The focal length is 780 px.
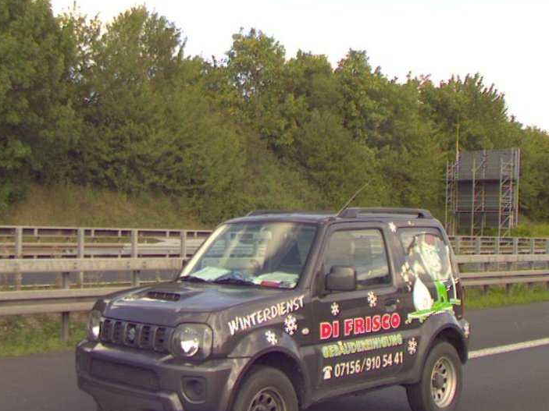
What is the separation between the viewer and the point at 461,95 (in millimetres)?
69401

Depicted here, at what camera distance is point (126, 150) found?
40.8 m

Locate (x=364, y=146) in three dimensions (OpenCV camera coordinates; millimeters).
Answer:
(6157, -4001, 57220)

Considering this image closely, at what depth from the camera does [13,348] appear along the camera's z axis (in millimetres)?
9750

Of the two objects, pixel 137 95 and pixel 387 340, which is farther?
pixel 137 95

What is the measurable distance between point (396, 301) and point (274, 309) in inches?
57.9

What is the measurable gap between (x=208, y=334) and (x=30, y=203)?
104 feet

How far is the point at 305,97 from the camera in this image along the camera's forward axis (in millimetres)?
55183

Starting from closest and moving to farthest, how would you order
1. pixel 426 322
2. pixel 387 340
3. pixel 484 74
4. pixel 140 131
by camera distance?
pixel 387 340, pixel 426 322, pixel 140 131, pixel 484 74

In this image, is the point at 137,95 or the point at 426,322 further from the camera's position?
the point at 137,95

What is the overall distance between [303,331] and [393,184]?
55541 mm

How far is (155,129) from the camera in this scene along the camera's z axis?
39740mm

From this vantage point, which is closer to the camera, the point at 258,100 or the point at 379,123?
the point at 258,100

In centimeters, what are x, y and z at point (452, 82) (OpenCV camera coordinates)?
(1497, -1015, 7073)

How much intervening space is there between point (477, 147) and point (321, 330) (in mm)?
66788

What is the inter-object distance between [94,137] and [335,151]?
17.9 metres

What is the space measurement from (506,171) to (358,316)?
56.7 meters

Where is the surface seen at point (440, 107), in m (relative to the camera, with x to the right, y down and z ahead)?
(14.17, -8.27, 71.78)

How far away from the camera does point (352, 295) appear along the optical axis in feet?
19.1

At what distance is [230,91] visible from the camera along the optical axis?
51.9 metres

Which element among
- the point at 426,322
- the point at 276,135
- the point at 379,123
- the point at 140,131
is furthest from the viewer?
the point at 379,123

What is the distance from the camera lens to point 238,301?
5.24m

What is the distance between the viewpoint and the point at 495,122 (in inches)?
2741
